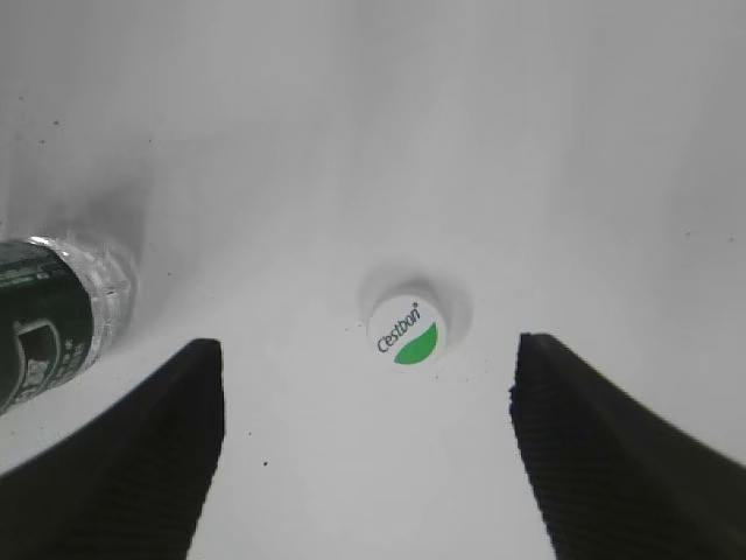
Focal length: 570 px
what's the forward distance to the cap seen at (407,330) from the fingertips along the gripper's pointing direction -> 7.9 centimetres.
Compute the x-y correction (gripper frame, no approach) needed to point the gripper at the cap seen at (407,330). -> Right 1.5 centimetres, then down 3.7 centimetres.
